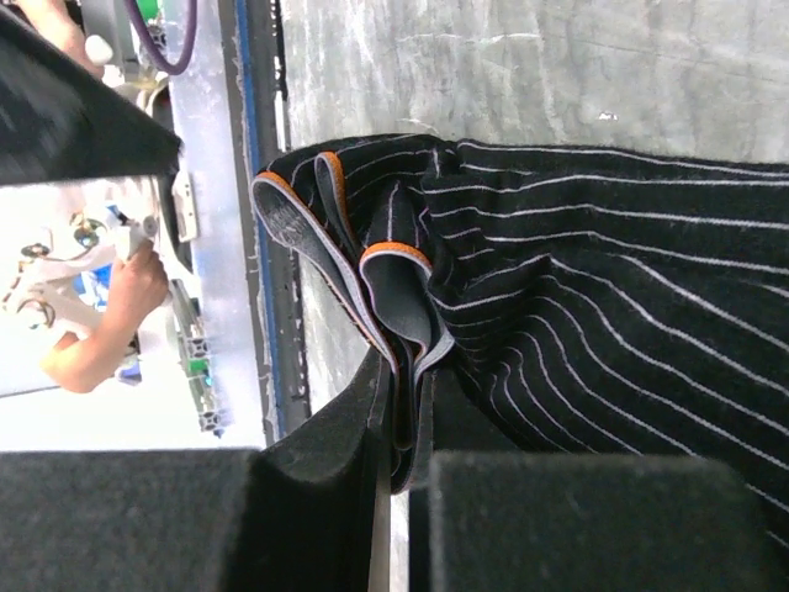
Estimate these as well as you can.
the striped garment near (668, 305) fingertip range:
8 centimetres
